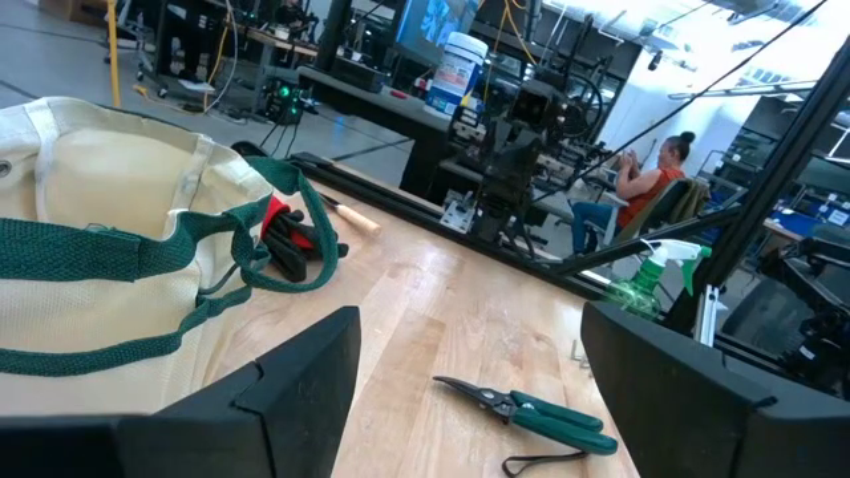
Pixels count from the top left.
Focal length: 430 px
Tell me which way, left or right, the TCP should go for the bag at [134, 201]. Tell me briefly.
That's left.
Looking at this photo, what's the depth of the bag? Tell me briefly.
Looks like 0.293 metres.
